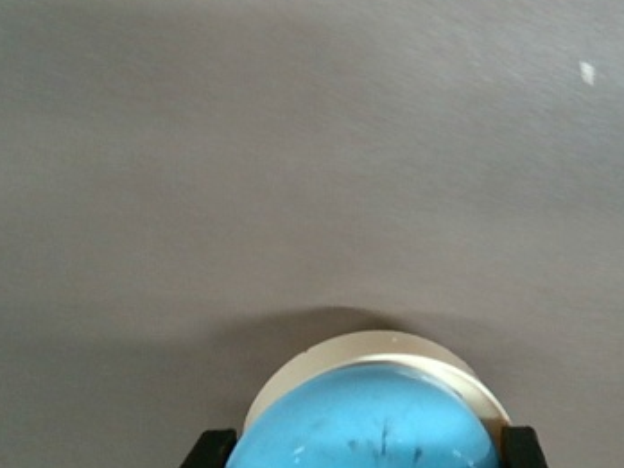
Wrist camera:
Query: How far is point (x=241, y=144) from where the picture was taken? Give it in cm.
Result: Approximately 16.3 centimetres.
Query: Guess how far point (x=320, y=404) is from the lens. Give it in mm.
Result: Close to 133 millimetres.
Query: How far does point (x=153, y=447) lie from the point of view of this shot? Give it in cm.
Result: Looks like 18.0 centimetres.
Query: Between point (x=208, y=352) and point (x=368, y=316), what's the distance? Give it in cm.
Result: Close to 4.0 centimetres.
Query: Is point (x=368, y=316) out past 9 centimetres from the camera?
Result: yes
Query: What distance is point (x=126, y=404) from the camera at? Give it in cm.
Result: Roughly 17.7 centimetres.
